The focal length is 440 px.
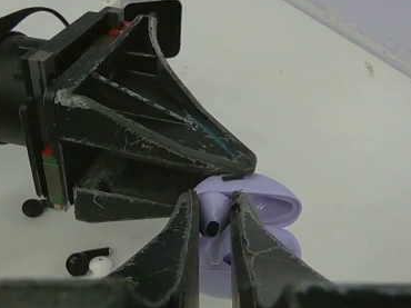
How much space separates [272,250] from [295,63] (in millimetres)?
468

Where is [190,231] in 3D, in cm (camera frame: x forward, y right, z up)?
(10.6, -0.4, -1.9)

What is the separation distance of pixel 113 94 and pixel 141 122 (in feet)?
0.056

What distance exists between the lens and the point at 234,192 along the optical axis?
165 millimetres

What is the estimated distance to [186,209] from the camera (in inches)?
4.86

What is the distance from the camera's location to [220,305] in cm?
10.8

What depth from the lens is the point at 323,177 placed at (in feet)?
1.316

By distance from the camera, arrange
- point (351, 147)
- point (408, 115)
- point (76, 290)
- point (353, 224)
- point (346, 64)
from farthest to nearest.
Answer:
point (346, 64) > point (408, 115) > point (351, 147) > point (353, 224) > point (76, 290)

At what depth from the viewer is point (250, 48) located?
21.24 inches

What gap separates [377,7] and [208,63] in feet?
0.776

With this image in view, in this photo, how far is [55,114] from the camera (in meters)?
0.171

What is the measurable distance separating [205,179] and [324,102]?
34.3cm

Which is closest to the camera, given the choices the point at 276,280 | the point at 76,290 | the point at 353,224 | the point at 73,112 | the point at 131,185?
the point at 76,290

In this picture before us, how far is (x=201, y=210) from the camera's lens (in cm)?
12.2

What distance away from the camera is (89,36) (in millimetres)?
215

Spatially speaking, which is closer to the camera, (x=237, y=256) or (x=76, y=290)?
(x=76, y=290)

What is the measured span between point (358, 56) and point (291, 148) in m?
0.221

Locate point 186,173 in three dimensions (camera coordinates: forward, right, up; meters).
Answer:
(0.191, -0.008, -0.008)

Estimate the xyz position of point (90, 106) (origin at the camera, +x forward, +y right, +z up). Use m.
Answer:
(0.167, -0.044, 0.018)

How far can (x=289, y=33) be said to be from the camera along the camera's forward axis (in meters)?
0.577

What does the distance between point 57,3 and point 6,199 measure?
306 mm

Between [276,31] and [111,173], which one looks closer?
[111,173]
